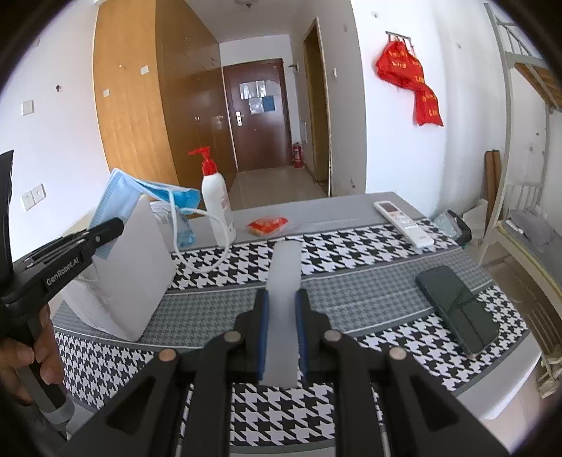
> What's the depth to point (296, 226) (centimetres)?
Looks like 47.0 cm.
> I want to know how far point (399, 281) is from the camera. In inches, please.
Maybe 11.7 in.
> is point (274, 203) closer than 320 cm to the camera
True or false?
True
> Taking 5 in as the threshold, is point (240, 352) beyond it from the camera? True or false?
False
